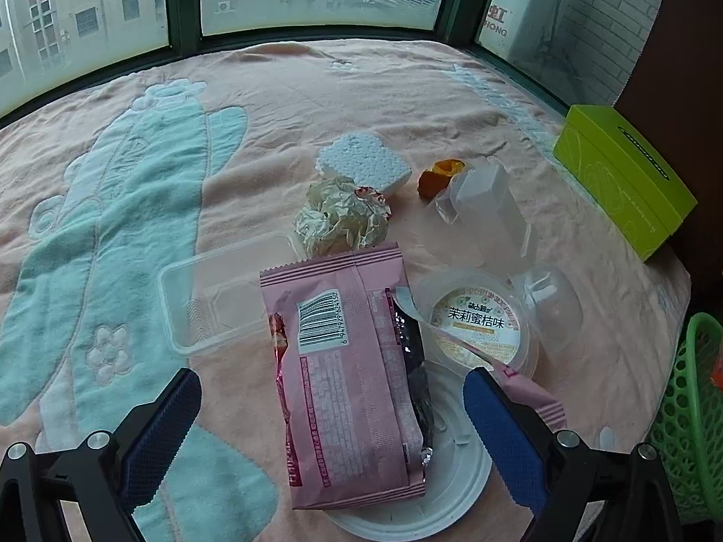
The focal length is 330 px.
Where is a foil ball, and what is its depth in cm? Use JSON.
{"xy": [341, 222], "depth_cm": 18.6}
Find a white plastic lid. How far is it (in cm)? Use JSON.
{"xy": [411, 511], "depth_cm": 13.6}
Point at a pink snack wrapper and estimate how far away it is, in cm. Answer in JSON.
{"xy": [351, 387], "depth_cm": 13.2}
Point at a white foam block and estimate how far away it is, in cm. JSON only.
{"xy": [364, 162], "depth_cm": 24.8}
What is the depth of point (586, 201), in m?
0.318
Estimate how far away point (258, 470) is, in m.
0.147
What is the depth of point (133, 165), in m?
0.264
